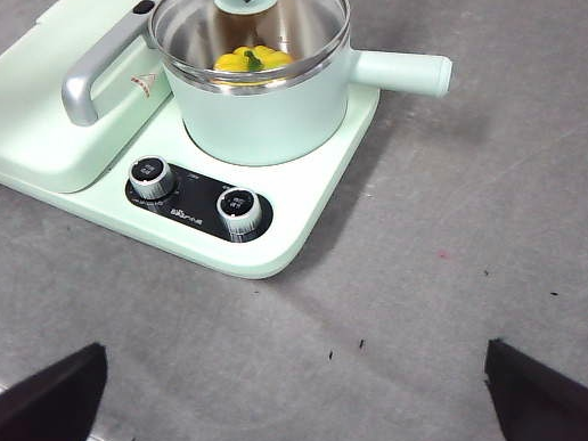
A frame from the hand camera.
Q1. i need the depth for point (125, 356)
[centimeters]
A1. 41.5

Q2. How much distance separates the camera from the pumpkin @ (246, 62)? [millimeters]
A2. 445

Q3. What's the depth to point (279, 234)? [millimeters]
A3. 405

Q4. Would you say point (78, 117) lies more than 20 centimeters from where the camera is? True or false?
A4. true

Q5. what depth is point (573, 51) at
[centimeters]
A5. 57.3

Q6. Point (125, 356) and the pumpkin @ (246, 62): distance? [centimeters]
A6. 26.6

